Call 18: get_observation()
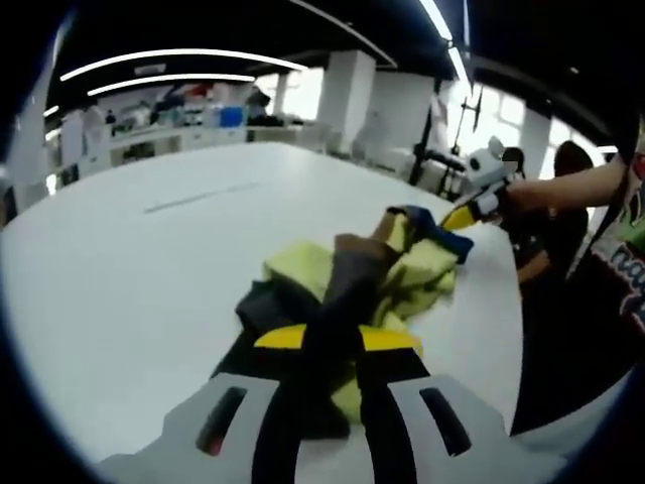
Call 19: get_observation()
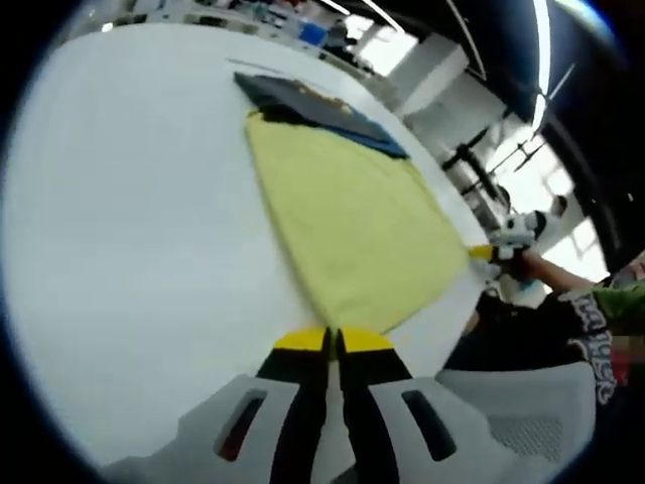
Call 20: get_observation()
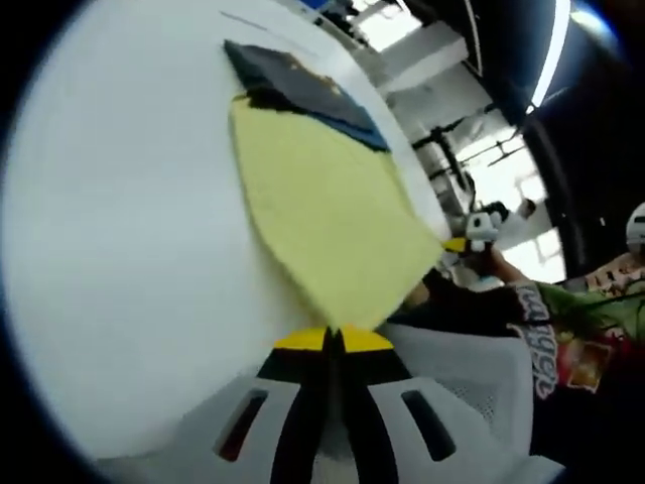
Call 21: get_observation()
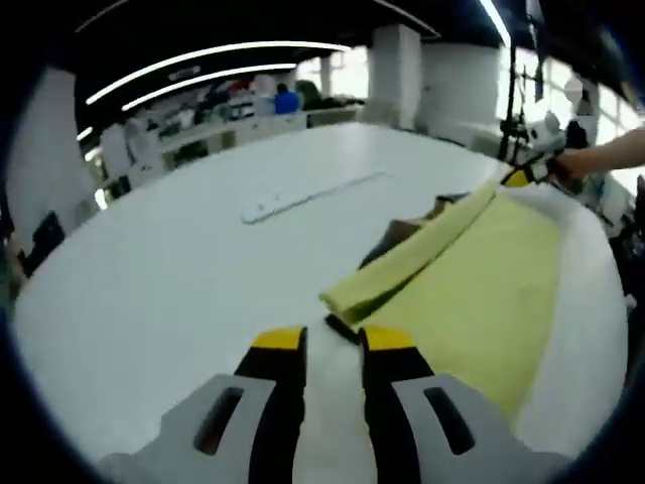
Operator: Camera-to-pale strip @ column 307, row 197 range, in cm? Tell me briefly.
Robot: Somewhere near 32.3 centimeters.
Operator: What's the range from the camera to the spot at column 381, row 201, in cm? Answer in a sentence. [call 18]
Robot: The camera is 49.0 centimeters from the spot at column 381, row 201.
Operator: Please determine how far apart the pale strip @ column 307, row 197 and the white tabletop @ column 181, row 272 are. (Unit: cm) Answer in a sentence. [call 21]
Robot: My estimate is 21.0 centimeters.
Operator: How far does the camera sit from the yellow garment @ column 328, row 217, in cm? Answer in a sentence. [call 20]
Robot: It's roughly 18.7 centimeters from the lens.
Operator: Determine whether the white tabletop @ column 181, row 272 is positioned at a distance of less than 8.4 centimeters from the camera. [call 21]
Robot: No
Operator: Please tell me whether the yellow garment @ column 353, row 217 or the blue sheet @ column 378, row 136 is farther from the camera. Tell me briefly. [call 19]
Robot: Looks like the blue sheet.
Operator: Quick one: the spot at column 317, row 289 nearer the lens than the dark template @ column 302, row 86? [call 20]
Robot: Yes
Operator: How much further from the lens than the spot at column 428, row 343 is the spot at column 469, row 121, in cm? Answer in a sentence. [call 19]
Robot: Depth difference is 319.5 centimeters.
